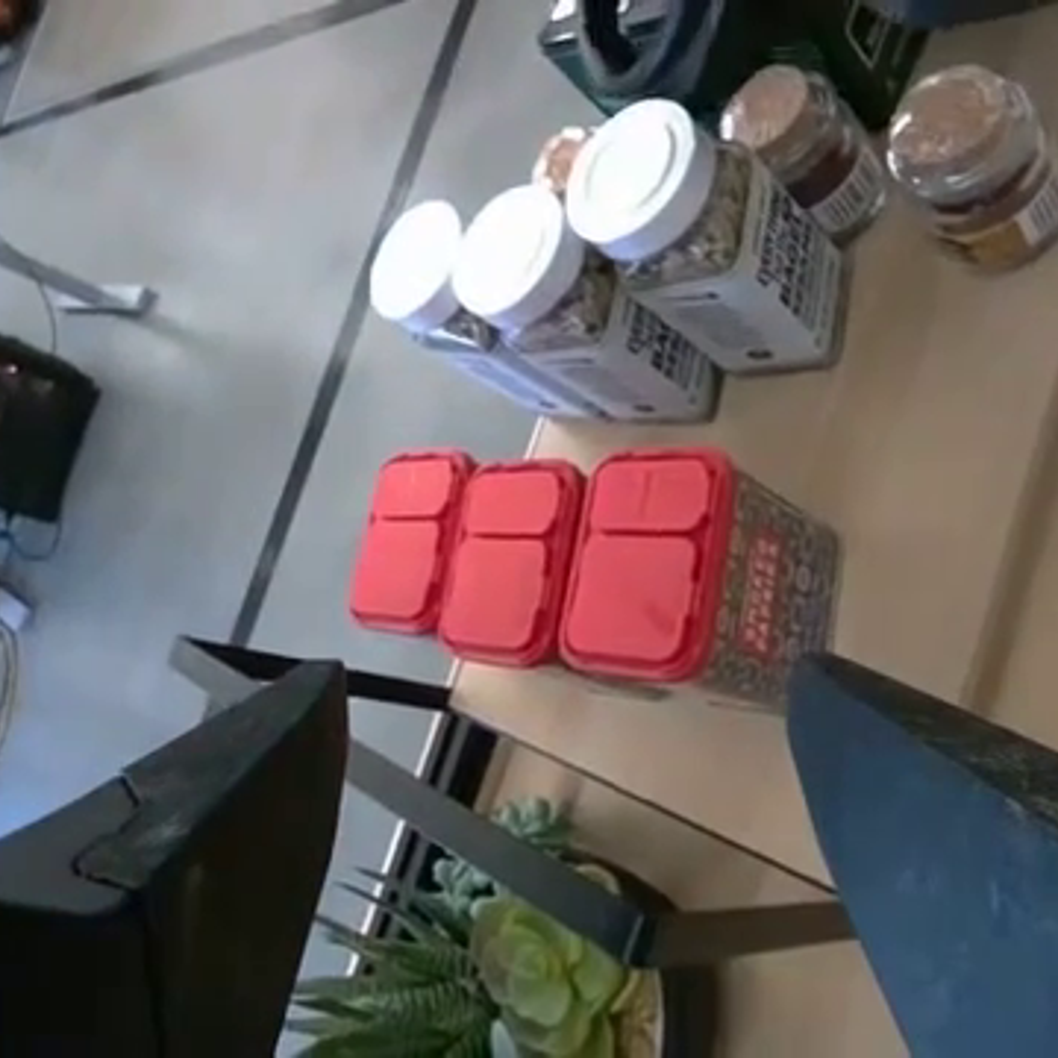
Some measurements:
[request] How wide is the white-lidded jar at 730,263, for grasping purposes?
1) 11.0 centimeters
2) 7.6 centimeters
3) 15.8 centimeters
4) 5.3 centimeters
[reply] 4
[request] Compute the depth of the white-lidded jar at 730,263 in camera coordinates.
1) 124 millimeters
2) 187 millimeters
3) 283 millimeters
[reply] 3
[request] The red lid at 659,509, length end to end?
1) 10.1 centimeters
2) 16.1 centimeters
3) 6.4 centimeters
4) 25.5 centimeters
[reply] 3
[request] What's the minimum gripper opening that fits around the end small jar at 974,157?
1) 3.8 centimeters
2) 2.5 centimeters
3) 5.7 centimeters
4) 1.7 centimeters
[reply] 1
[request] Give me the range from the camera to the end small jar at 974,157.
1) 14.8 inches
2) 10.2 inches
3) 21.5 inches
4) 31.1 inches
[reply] 2
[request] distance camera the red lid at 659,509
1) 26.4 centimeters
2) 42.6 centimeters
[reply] 1
